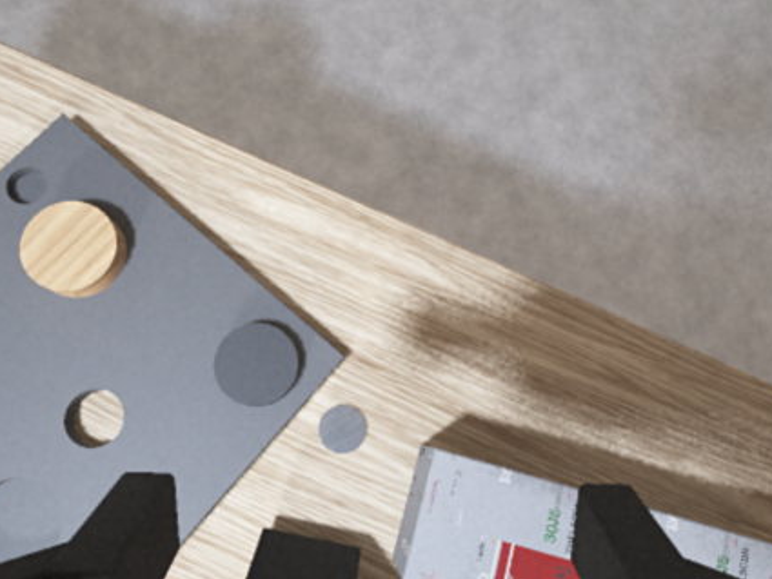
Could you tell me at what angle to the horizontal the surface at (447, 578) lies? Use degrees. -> 0 degrees
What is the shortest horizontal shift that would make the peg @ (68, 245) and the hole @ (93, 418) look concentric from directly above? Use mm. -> 79 millimetres
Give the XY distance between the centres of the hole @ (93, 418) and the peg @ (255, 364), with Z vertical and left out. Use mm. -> 77 millimetres
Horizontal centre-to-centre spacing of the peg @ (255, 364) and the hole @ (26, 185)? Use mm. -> 145 millimetres
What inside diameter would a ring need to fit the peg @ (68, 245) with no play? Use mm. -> 43 millimetres
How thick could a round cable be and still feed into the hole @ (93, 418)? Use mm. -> 27 millimetres
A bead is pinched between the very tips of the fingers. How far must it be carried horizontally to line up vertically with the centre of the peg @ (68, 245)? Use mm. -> 165 millimetres
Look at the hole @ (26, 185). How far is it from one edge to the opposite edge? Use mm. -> 19 millimetres
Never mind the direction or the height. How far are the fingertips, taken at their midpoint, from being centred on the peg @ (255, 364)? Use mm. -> 65 millimetres
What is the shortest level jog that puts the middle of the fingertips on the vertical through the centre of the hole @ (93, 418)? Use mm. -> 121 millimetres
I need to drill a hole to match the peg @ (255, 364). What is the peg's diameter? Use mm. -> 38 millimetres
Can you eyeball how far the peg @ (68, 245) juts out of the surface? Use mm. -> 14 millimetres
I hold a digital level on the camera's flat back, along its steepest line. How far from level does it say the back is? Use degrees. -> 14 degrees
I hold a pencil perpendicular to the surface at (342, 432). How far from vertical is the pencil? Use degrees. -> 0 degrees
